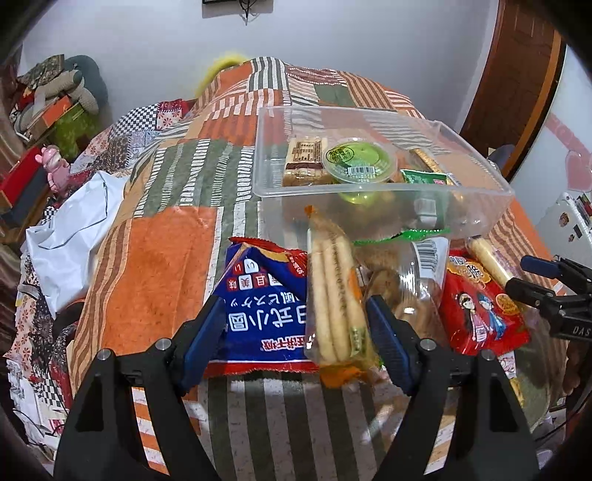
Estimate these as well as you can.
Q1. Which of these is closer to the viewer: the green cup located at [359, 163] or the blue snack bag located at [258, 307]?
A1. The blue snack bag

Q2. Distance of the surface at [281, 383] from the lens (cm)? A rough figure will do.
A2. 12 centimetres

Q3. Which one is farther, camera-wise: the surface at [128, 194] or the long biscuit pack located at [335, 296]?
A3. The surface at [128, 194]

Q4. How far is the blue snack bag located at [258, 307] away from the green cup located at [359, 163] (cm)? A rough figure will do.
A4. 12 centimetres

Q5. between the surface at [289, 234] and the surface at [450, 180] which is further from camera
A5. The surface at [450, 180]

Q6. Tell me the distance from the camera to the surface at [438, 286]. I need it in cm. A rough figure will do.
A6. 11 centimetres

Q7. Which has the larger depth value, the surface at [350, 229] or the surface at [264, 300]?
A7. The surface at [350, 229]

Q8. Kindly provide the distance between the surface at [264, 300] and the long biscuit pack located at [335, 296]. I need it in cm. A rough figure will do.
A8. 4 centimetres

